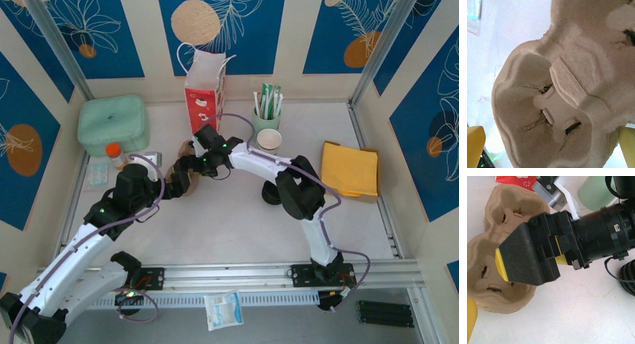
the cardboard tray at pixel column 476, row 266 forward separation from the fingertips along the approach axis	11.5 cm
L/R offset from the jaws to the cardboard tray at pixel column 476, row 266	10.9 cm to the left
